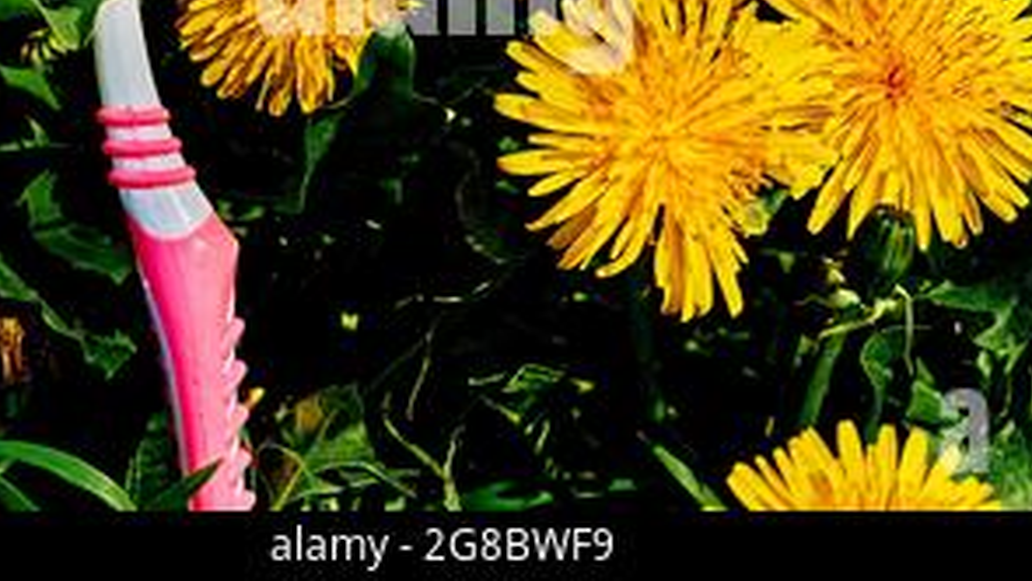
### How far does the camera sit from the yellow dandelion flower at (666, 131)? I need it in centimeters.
approx. 44.1cm

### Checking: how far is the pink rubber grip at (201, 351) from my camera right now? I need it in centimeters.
approx. 45.8cm

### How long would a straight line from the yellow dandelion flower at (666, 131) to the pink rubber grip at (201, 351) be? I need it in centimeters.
approx. 7.0cm

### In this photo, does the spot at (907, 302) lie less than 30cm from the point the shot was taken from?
no

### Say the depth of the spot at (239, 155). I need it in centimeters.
approx. 48.6cm

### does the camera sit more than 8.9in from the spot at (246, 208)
yes

